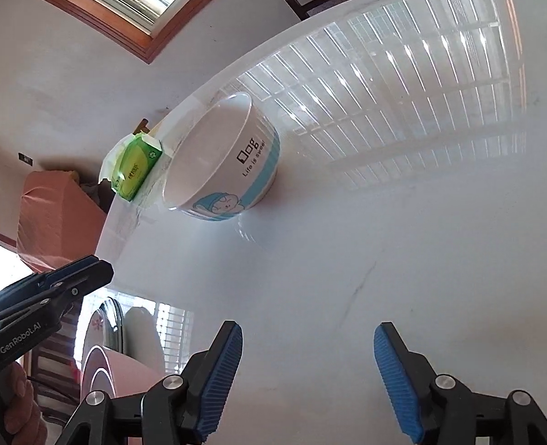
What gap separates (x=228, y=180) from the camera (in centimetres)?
18.7

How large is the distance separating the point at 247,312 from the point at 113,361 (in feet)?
0.35

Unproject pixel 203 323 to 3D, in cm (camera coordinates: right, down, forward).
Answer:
(-6.2, 8.5, 22.4)

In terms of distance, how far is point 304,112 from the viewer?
0.26 m

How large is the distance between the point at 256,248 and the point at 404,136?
13.7 cm

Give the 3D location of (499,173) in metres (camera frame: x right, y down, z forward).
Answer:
(0.121, -0.032, 0.115)

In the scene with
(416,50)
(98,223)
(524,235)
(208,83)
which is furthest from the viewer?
(98,223)

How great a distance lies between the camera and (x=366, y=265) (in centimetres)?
14.9

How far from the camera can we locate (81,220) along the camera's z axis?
1902mm

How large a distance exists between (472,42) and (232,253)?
285 mm

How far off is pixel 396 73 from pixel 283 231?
168 millimetres

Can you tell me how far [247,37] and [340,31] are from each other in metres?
0.85

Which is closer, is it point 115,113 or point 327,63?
point 327,63

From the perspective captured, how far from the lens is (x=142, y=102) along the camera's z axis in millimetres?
1338

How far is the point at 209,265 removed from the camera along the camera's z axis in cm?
25.1

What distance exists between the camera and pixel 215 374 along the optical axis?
0.08 meters

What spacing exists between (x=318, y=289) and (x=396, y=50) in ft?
0.76

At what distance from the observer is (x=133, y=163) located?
525mm

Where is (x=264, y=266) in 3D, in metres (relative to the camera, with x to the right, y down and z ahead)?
(-0.007, 0.032, 0.203)

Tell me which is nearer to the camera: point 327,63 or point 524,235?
point 524,235

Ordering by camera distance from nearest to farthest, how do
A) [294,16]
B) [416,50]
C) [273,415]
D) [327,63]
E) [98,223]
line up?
[273,415] → [416,50] → [327,63] → [294,16] → [98,223]

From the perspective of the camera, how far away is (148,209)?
0.45 m

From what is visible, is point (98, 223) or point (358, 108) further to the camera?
point (98, 223)
